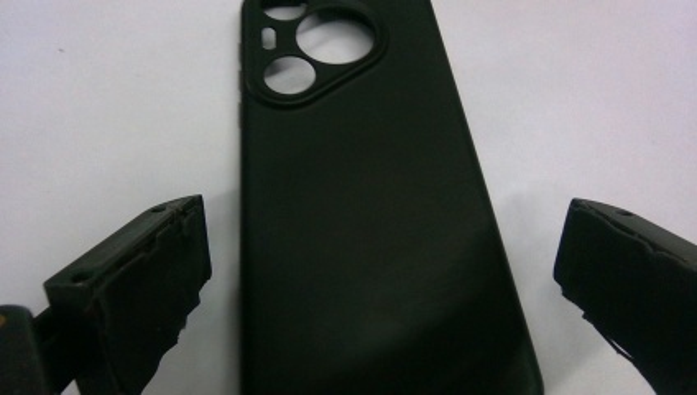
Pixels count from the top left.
The spot at (439,74) is it farther from camera than the spot at (375,247)? Format: JSON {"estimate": true}
I'd like the distance from the camera to the spot at (643,216). Measure in inches. Format: JSON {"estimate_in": 5}
Which one is deeper in the image, the spot at (286,264) or the spot at (152,41)? Format: JSON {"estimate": "spot at (152,41)"}
Tell me the distance from the viewpoint to the spot at (73,196). Measure in inches. Format: JSON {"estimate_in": 5}
Looking at this photo, what's the depth of the spot at (431,120)? Measure in inches. Format: JSON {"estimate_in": 5}
